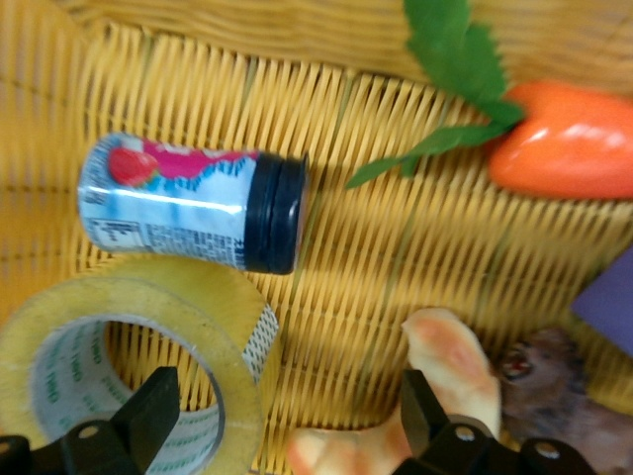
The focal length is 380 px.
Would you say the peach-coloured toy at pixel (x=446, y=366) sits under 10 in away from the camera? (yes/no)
Yes.

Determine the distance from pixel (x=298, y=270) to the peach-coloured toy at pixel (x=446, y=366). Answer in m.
Roughly 0.079 m in a straight line.

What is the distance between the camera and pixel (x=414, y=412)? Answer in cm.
Roughly 12.8 cm from the viewpoint.

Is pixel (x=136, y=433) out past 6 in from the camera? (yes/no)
No.

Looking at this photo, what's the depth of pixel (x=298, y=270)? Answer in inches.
Roughly 7.3 in from the viewpoint.

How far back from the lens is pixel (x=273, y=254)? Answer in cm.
That's 13.8 cm.

